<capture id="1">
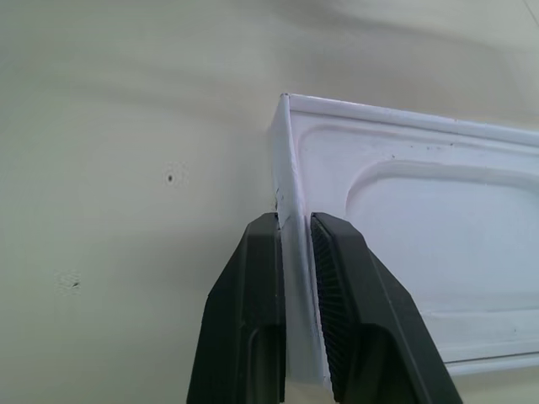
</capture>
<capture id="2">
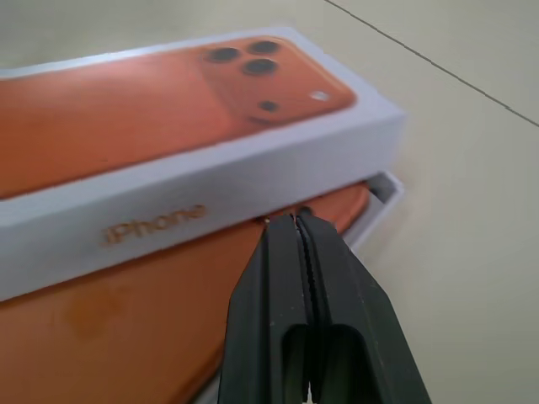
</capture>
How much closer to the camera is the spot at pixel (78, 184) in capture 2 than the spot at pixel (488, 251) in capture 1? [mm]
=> 26 mm
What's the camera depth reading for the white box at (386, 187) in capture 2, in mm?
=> 140 mm
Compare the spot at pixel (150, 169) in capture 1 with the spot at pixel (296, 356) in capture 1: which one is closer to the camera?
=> the spot at pixel (296, 356) in capture 1
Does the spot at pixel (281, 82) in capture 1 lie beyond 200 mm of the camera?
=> no
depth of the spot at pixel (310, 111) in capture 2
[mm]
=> 118 mm
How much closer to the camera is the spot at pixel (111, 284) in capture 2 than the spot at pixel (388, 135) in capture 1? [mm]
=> 23 mm
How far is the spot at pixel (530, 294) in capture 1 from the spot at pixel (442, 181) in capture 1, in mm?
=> 49 mm
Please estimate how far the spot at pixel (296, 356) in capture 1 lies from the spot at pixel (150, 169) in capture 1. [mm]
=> 76 mm
